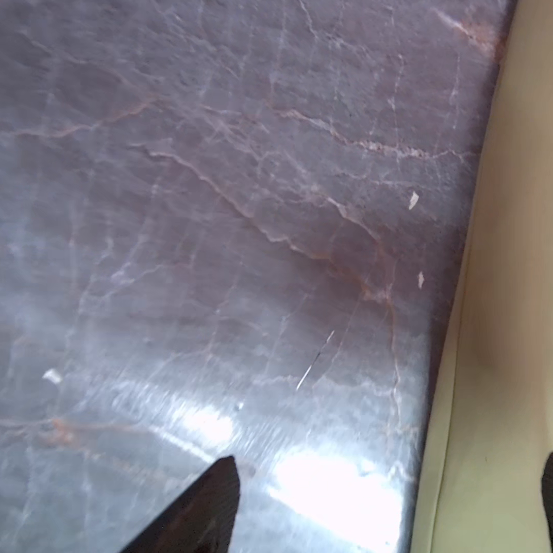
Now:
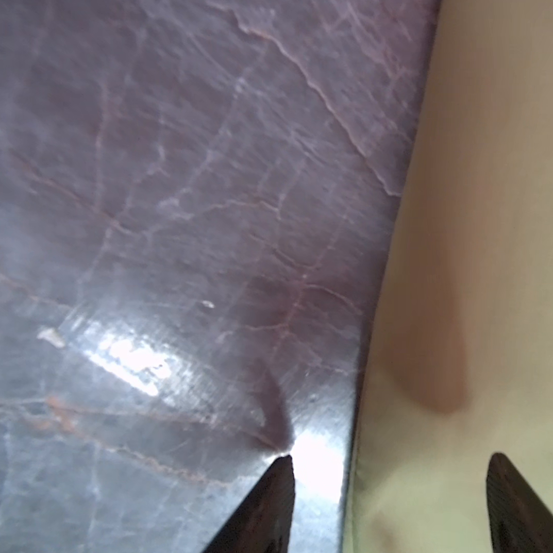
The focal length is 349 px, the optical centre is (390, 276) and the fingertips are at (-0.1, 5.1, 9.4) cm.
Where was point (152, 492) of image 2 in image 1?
[126, 490]
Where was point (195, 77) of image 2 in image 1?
[126, 191]
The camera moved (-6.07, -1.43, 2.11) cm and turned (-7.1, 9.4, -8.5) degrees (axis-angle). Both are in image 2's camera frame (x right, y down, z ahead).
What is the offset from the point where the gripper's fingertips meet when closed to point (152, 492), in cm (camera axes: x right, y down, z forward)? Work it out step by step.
Same point in image 1: (126, 490)
Lens distortion: small
Corrected for the turn = (126, 490) rotated by (7.1, -9.4, 8.5) degrees = (14, 414)
Shift in x = 14 − 152 = -138 px
Pixels from centre = 14 − 390 = -376 px
Depth = (focal length × move right − pixels from centre × move ahead) ÷ shift = (349 × (-6.07) − (-376) × 2.11) ÷ (-138) = (-2118.43 − (-793.36)) ÷ (-138) = -1325.07 ÷ (-138) = 9.6 cm
Right of the camera ≈ -6.6 cm
Down from the camera ≈ 5.6 cm
From the fingertips = (right, down, depth) − fingertips = (-6.6, 5.6, 9.6) − (-0.1, 5.1, 9.4) = (-6.5, 0.5, 0.2) cm
Between the fingers? no
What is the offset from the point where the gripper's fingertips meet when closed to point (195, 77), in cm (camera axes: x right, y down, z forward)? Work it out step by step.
Same point in image 1: (126, 191)
Lens distortion: small
Corrected for the turn = (126, 191) rotated by (7.1, -9.4, 8.5) degrees = (28, 74)
Shift in x = 28 − 195 = -167 px
Pixels from centre = 28 − 390 = -362 px
Depth = (focal length × move right − pixels from centre × move ahead) ÷ shift = (349 × (-6.07) − (-362) × 2.11) ÷ (-167) = (-2118.43 − (-763.82)) ÷ (-167) = -1354.61 ÷ (-167) = 8.1 cm
Right of the camera ≈ -4.6 cm
Down from the camera ≈ -4.3 cm
From the fingertips = (right, down, depth) − fingertips = (-4.6, -4.3, 8.1) − (-0.1, 5.1, 9.4) = (-4.5, -9.4, -1.3) cm
Between the fingers? no
